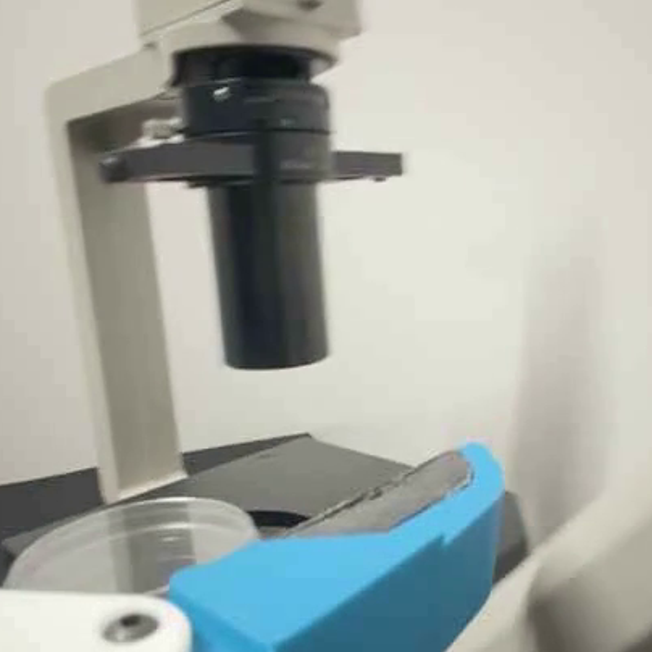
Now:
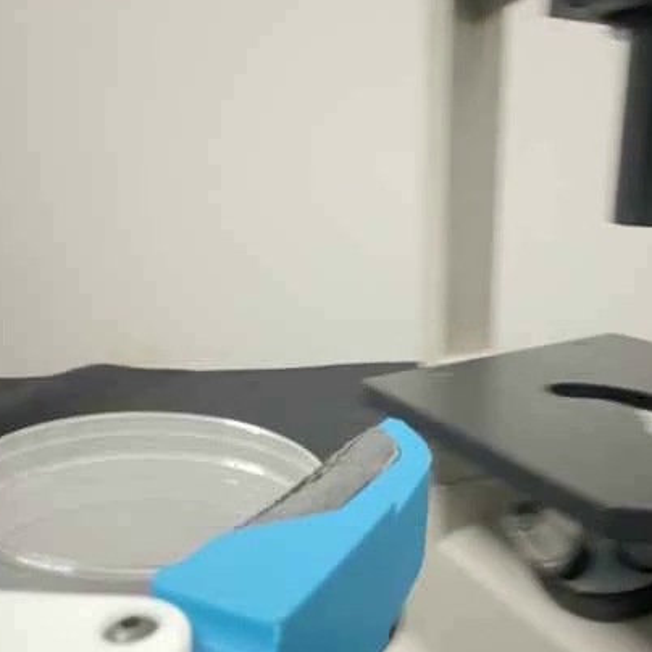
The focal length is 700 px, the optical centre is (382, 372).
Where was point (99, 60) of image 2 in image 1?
out of view
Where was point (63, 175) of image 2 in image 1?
out of view
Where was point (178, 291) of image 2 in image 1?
out of view
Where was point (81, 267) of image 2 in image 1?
out of view
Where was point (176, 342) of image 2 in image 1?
out of view
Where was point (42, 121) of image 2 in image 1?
out of view
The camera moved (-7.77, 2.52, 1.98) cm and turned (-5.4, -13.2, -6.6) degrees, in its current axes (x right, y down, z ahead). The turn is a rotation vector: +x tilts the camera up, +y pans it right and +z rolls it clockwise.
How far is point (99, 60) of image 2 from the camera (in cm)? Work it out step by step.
Same point in image 1: out of view, so can't triangulate
Depth by eye ≈ 91.4 cm
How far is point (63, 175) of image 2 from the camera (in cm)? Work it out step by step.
Same point in image 1: out of view, so can't triangulate
Depth by eye ≈ 96.2 cm
